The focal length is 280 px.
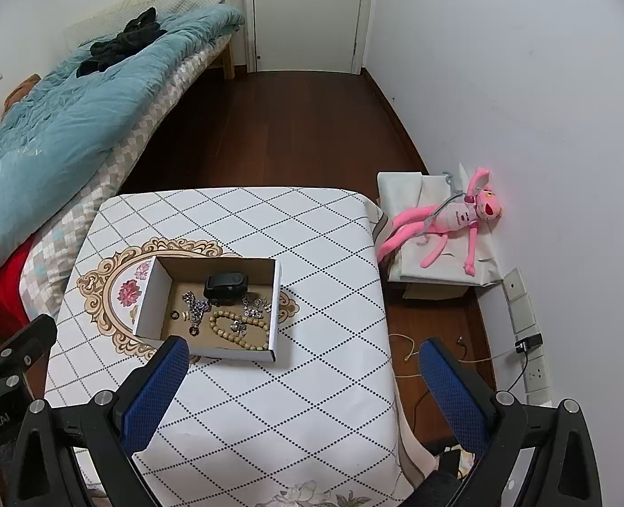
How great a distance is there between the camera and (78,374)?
0.291 meters

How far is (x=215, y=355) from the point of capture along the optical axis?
0.320 metres

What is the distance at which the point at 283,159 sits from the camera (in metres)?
1.252

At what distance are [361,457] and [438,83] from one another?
1.264m

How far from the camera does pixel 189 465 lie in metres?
0.255

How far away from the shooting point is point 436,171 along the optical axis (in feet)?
3.501

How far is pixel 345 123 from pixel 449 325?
1208mm

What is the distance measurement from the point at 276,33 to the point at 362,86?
0.794m

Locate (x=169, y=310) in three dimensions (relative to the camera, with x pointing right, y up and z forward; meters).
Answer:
(-0.214, -0.085, 0.370)

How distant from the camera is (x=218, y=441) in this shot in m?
0.280

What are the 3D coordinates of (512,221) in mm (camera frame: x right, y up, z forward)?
(572, 93, 634)

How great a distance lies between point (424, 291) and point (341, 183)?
0.623m

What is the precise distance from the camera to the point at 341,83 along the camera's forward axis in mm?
1825

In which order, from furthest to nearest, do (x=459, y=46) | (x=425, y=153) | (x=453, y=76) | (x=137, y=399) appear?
(x=425, y=153) > (x=453, y=76) > (x=459, y=46) > (x=137, y=399)

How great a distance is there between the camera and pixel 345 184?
3.902 feet

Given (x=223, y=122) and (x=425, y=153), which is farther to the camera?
(x=223, y=122)

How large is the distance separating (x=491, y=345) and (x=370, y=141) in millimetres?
1147

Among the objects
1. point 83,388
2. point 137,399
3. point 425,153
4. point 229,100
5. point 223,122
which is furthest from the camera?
point 229,100

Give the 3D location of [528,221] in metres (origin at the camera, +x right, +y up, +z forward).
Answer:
(0.580, 0.088, 0.569)

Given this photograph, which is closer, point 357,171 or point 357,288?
point 357,288

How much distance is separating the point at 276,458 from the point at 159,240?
39.7 cm

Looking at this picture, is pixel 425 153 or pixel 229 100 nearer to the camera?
pixel 425 153

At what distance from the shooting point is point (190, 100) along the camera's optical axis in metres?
1.594
